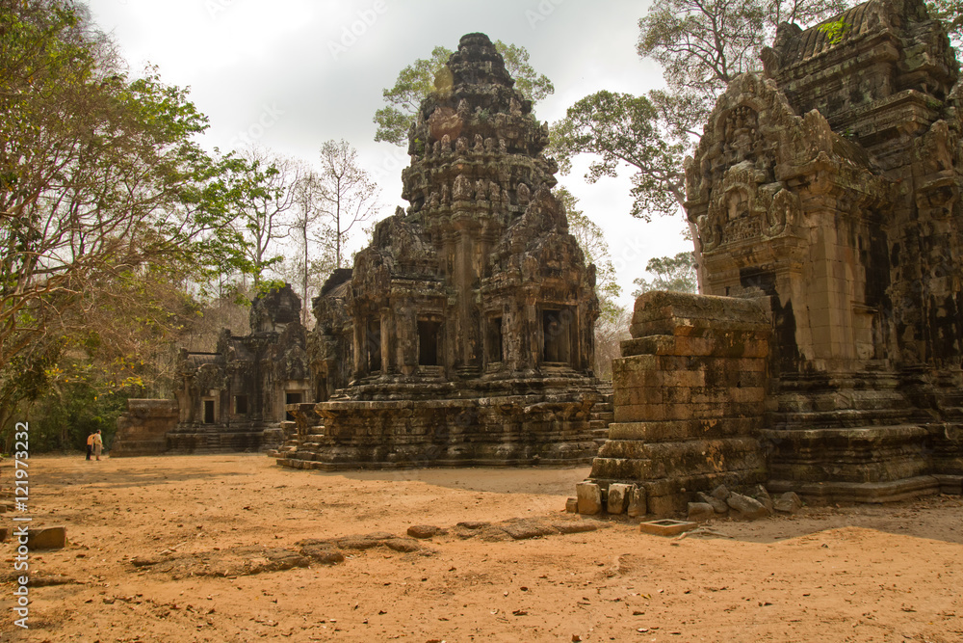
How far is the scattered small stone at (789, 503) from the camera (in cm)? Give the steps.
Edge pixels: (773, 503), (802, 503)
True size ~ 28.6 cm
Size in the image = 802 - 773 = 29 px
Focal length ~ 700 px
Depth = focal length * true size / size in the image = 700 * 28.6 / 29 = 690.3 cm
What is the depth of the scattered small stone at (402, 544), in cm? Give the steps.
Edge pixels: (383, 542), (419, 546)
True size ~ 31.2 cm
Size in the image = sqrt((419 - 383)**2 + (546 - 542)**2) = 36 px
Depth = focal length * true size / size in the image = 700 * 31.2 / 36 = 606.7 cm
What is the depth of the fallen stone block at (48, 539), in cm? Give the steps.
Edge pixels: (28, 539), (65, 536)
True size ~ 33.0 cm
Size in the image = sqrt((65 - 28)**2 + (539 - 536)**2) = 37 px
Depth = focal length * true size / size in the image = 700 * 33.0 / 37 = 624.3 cm
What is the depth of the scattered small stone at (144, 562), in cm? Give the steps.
Edge pixels: (130, 561), (161, 561)
True size ~ 23.8 cm
Size in the image = 161 - 130 = 31 px
Depth = focal length * true size / size in the image = 700 * 23.8 / 31 = 537.4 cm
